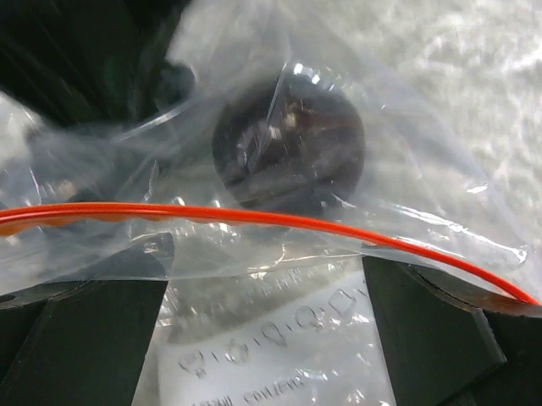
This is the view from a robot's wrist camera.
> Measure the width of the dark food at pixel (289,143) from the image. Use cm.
approx. 8.5 cm
